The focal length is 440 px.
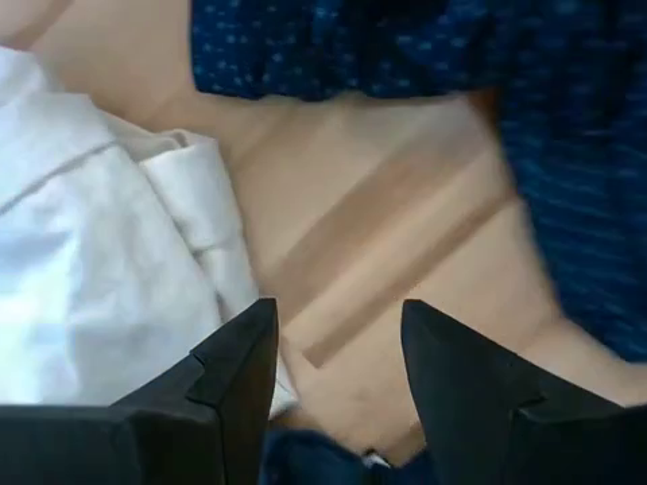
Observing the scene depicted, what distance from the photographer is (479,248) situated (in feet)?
1.086

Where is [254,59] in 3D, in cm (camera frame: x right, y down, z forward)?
(-4.5, -11.8, 28.1)

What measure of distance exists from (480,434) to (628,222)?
0.323 meters

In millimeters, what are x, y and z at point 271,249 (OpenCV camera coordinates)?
(-39, 6, 321)

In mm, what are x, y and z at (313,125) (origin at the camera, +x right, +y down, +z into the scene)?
(-8, -82, 308)

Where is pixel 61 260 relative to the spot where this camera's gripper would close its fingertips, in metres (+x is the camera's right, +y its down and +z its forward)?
(-0.153, -0.010, 0.128)

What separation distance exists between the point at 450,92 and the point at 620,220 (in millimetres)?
156

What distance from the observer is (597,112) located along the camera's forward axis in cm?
30.4

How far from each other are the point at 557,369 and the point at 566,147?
17.4 centimetres

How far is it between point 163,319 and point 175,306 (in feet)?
0.036

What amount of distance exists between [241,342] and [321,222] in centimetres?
24.5

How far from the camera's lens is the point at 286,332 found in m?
0.332

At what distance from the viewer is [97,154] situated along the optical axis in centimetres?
24.2

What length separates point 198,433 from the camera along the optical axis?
0.047 meters

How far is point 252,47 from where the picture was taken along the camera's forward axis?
27.8 centimetres

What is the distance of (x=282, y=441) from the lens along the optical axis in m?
0.323

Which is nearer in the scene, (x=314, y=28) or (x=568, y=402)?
(x=568, y=402)

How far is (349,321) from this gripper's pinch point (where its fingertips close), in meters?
0.228

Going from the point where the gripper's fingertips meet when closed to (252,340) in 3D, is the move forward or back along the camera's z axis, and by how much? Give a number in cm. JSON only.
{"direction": "back", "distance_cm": 3.1}

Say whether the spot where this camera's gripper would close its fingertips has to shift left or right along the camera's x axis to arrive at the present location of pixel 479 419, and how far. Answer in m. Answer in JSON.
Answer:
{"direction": "right", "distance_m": 0.020}

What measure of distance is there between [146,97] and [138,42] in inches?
1.43

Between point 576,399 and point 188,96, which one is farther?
point 188,96

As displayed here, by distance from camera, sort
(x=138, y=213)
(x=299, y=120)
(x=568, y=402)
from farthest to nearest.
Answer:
(x=299, y=120)
(x=138, y=213)
(x=568, y=402)

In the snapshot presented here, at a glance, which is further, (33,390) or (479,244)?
(479,244)

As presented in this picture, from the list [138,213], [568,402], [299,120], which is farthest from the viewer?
[299,120]

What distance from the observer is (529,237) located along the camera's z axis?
33.2cm

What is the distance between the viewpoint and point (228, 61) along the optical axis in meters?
0.282
